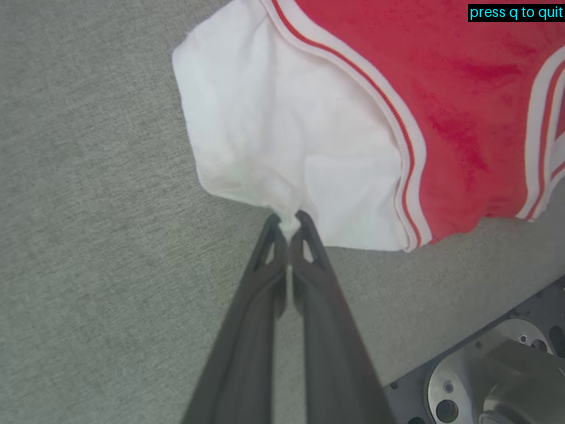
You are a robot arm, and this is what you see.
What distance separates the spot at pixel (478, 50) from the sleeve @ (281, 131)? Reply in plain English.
The distance separating the spot at pixel (478, 50) and the sleeve @ (281, 131) is roughly 12.0 centimetres.

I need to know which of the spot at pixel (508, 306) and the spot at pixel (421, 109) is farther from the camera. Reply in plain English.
From the camera's viewpoint, the farther of the spot at pixel (508, 306) and the spot at pixel (421, 109) is the spot at pixel (508, 306).

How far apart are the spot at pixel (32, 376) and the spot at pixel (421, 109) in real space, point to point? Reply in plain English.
The Euclidean distance from the spot at pixel (32, 376) to the spot at pixel (421, 109) measures 22.4 centimetres.

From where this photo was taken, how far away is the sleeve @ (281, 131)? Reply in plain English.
The sleeve @ (281, 131) is at a depth of 14.5 centimetres.

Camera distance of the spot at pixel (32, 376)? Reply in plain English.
The spot at pixel (32, 376) is at a depth of 15.0 centimetres.

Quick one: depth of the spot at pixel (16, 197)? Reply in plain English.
The distance from the camera to the spot at pixel (16, 197) is 15.0 centimetres.

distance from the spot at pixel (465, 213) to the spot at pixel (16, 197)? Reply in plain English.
A straight line from the spot at pixel (465, 213) to the spot at pixel (16, 197) would be 22.0 centimetres long.

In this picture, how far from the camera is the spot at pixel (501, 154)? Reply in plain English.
In this image, the depth of the spot at pixel (501, 154) is roughly 15.5 centimetres.

